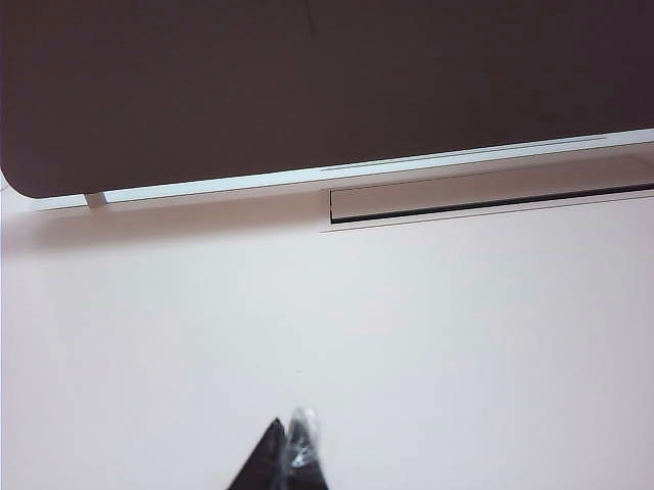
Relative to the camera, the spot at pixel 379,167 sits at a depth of 0.641 m.
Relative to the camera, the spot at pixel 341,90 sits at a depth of 0.552 m.
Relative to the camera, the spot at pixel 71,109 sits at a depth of 0.560 m.
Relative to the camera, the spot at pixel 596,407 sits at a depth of 0.269 m.
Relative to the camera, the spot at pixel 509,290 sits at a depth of 0.375 m.
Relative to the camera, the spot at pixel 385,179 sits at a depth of 0.610 m.
